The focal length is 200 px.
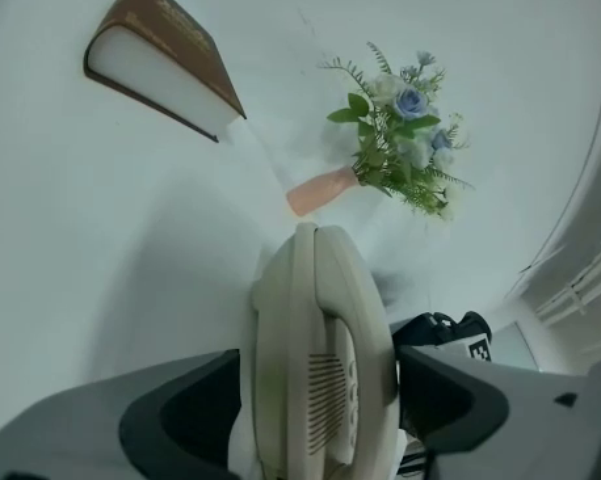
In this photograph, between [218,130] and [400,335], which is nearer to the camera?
[218,130]

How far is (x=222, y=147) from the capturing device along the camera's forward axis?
23.2 centimetres

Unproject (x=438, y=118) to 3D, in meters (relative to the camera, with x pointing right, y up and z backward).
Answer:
(0.172, 0.159, -0.197)

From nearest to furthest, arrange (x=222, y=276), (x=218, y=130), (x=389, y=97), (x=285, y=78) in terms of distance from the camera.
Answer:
(x=222, y=276) → (x=389, y=97) → (x=218, y=130) → (x=285, y=78)

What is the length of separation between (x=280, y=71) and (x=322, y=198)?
0.813ft

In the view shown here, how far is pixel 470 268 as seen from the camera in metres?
0.915

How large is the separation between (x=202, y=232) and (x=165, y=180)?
49mm

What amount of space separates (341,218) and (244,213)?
1.276ft

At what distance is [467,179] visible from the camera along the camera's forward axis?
0.488 metres

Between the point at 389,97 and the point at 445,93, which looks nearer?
the point at 389,97

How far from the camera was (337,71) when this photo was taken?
0.304 meters

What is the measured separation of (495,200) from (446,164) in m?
0.635

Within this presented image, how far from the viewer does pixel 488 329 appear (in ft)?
1.781

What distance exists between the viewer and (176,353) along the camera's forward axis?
0.088m

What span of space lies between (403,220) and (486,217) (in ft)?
1.423

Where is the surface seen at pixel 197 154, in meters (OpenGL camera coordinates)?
(-0.103, 0.086, -0.182)

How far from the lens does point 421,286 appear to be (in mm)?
975

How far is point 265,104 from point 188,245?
334mm

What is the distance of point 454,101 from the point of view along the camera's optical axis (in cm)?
33.0

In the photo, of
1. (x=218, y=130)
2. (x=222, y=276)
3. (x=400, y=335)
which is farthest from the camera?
(x=400, y=335)

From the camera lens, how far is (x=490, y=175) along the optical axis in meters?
0.474

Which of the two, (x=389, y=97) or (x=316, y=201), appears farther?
(x=316, y=201)

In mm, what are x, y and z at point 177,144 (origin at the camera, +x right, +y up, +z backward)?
(-112, 86, -160)
